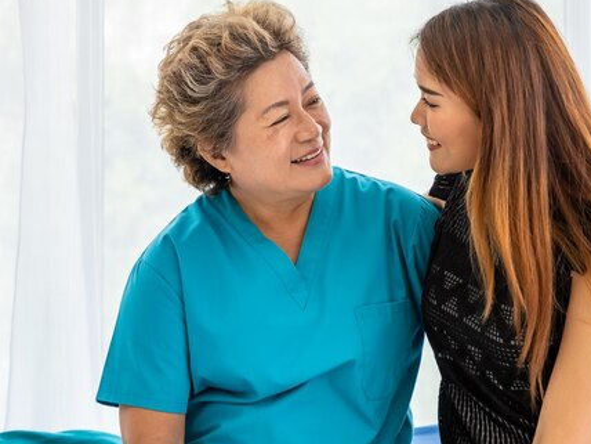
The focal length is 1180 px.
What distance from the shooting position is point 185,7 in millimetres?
3285

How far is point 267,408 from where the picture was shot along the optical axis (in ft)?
5.88

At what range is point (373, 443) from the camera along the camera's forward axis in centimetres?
182

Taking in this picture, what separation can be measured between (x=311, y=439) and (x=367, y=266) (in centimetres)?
28

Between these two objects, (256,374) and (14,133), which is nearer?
(256,374)

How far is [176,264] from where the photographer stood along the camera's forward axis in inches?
71.6

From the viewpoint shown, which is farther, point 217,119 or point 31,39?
point 31,39

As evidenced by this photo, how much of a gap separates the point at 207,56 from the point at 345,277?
0.40m

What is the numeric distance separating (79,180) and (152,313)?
149 cm

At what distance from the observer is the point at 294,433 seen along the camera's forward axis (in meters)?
1.79

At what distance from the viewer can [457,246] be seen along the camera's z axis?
67.7 inches

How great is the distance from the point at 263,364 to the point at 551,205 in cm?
50

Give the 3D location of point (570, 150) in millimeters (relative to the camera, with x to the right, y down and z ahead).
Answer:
(376, -98, 1597)

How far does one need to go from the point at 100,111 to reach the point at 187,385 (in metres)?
1.56

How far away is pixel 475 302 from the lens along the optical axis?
5.44ft

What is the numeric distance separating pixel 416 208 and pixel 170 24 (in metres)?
1.57

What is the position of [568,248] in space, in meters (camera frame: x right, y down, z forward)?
(0.36, 0.03, 1.56)

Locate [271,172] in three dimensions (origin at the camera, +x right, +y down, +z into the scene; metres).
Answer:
(-0.04, -0.07, 1.78)

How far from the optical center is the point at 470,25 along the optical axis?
164 centimetres

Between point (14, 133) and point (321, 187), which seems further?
point (14, 133)

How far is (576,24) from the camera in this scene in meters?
3.56
